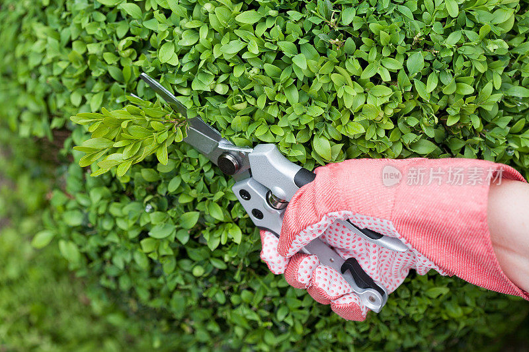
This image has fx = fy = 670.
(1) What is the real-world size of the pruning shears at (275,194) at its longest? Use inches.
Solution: About 8.5in
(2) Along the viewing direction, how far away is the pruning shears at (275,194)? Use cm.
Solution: About 43.5cm
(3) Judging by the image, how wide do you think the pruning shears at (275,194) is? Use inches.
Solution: About 1.9in
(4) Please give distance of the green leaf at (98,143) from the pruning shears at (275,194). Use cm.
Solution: About 11.6cm
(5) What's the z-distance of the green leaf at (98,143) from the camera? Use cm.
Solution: About 41.0cm
